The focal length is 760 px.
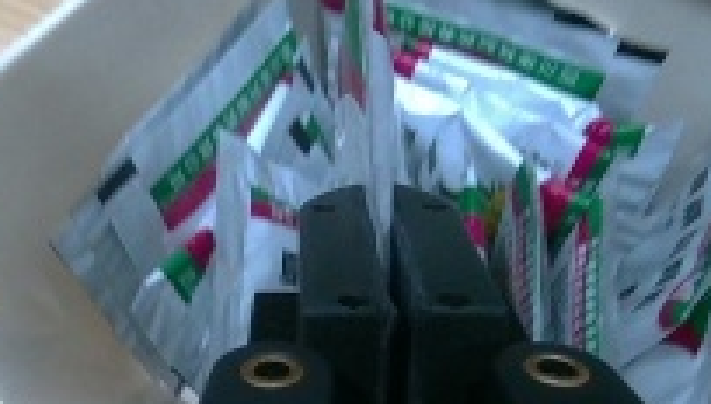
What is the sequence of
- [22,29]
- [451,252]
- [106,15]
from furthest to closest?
[22,29] → [106,15] → [451,252]

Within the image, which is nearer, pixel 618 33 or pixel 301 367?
pixel 301 367

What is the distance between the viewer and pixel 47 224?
14.2 centimetres

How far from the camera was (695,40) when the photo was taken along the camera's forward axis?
16.8 centimetres

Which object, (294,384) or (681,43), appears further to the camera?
(681,43)

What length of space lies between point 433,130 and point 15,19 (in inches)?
7.64

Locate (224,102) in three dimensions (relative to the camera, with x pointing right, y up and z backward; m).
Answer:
(-0.029, 0.022, -0.166)

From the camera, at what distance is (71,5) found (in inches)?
5.02

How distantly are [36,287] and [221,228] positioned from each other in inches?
1.53

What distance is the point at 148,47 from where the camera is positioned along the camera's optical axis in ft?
0.482

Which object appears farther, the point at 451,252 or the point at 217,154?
the point at 217,154

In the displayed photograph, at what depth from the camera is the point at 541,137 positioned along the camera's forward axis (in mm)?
175

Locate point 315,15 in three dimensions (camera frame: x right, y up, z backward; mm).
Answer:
(-11, 47, -192)

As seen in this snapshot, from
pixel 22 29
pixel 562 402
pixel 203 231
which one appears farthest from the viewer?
pixel 22 29

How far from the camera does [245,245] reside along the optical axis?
14.9cm

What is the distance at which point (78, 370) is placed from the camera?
0.164 m

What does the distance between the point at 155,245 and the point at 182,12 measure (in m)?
0.048

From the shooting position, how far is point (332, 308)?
79 mm

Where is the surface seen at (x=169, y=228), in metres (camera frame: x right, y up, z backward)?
(-0.039, -0.005, -0.155)

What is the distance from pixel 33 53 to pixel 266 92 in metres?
0.064

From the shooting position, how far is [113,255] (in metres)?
0.149

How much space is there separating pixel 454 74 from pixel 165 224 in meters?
0.076

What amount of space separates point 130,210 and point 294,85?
5.3 cm
